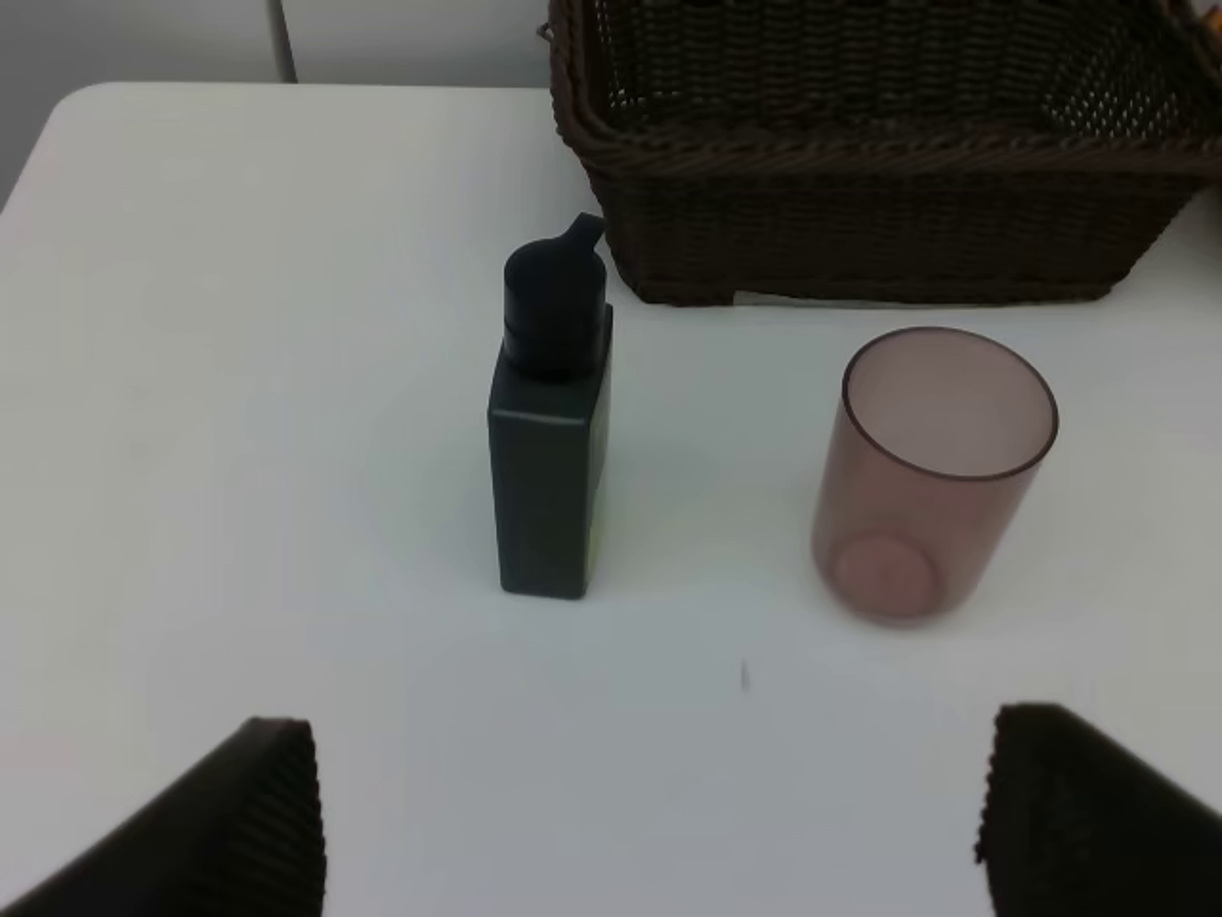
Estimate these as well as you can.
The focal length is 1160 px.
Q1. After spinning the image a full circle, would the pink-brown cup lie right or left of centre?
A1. right

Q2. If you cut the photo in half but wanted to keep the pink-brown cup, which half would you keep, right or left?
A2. right

